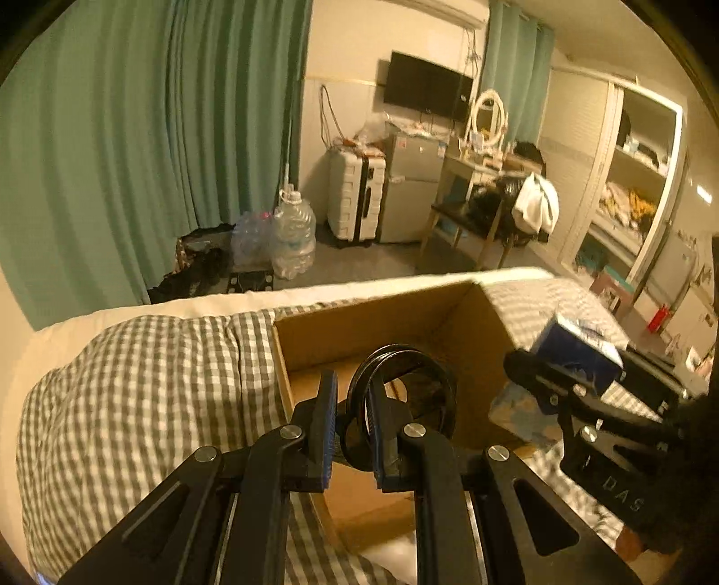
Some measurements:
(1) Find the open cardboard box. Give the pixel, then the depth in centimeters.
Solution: (x=360, y=324), 26.4 cm
